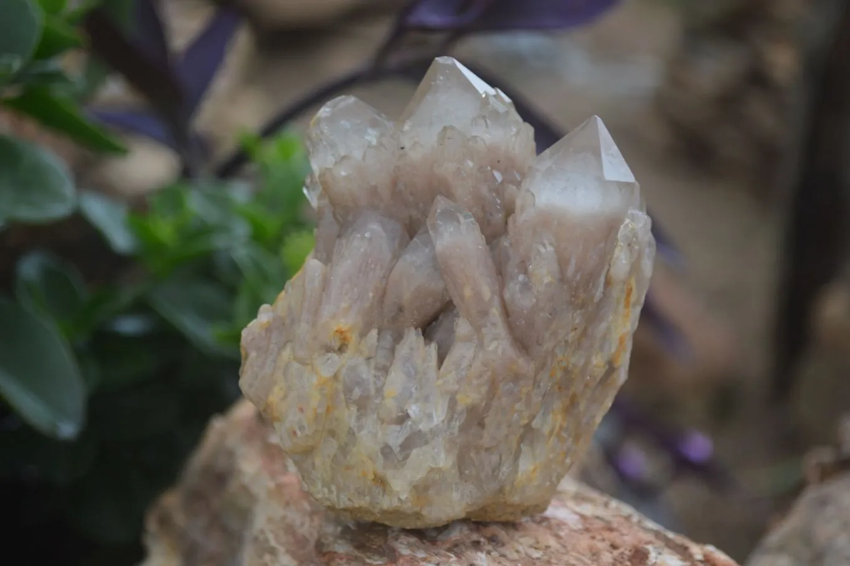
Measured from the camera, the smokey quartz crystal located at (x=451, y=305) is 35.1 cm away.
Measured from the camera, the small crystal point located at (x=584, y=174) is 33.7 cm away.
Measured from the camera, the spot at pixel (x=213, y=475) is 40.8 cm away.
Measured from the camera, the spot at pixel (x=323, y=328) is 33.9 cm away.
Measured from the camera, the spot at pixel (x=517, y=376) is 34.0 cm away.
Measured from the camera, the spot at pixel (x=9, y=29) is 41.8 cm away.
